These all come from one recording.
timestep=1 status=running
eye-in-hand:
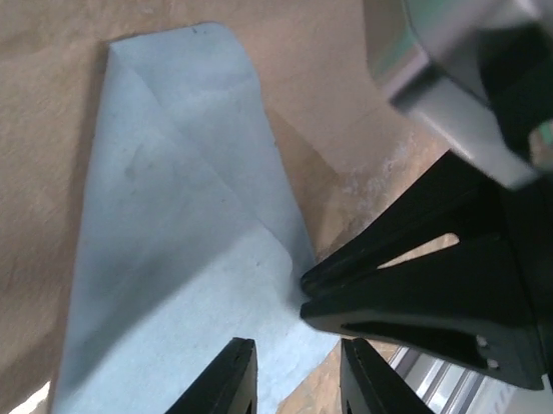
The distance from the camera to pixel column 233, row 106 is 129mm.
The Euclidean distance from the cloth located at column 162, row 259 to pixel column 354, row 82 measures 105mm.
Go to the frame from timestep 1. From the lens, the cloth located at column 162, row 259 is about 117mm away.
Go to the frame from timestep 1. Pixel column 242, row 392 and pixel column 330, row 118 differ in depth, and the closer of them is pixel column 242, row 392.
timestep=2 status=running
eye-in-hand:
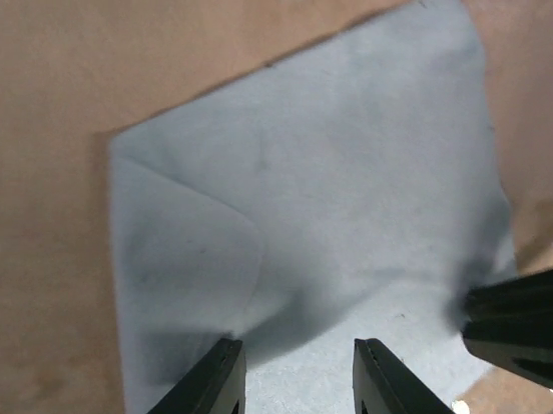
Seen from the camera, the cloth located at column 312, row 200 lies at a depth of 96mm.
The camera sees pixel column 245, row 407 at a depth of 101mm.
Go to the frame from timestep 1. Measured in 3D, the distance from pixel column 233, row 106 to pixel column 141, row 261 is 56mm.
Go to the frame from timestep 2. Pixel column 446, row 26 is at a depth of 101mm.
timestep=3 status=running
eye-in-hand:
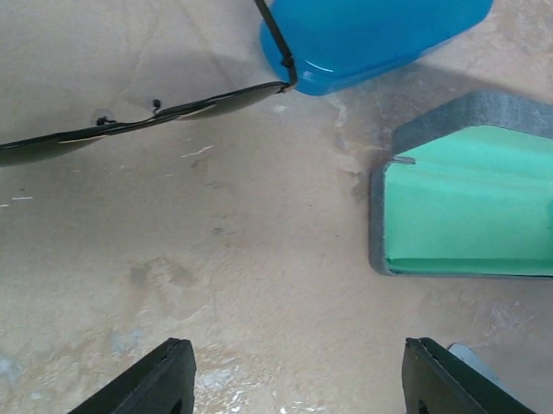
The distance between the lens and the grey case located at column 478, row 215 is 255mm.
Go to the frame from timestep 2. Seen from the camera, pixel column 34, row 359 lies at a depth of 77mm.
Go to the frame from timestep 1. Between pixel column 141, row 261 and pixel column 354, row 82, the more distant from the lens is pixel column 354, row 82.
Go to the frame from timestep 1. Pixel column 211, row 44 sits 122mm from the camera.
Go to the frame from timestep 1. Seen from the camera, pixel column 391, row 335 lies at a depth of 134mm.
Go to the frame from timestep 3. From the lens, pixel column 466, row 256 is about 247mm away.
